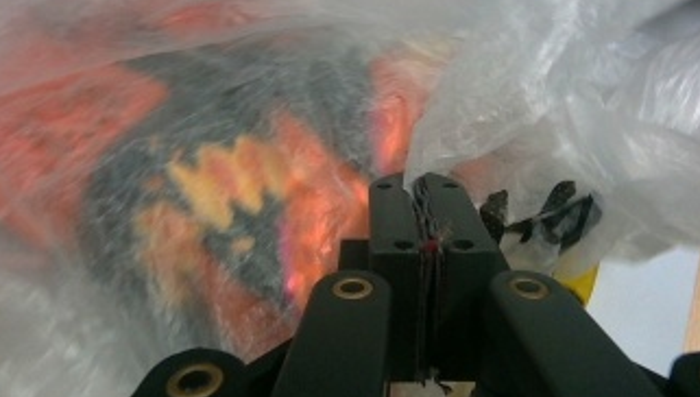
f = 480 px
### Tell me the distance between the camera and the spot at x=284, y=289. (Unit: cm) A rough figure will do.
11 cm

### the spot at x=286, y=103 further from lens than the spot at x=633, y=308
Return a boolean.
false

### Tell me how far it is between the spot at x=286, y=103 and the spot at x=378, y=184. (Unit: cm) A rough figure will do.
4 cm

### depth of the spot at x=378, y=184
(Unit: cm) A rough figure will do.
11 cm

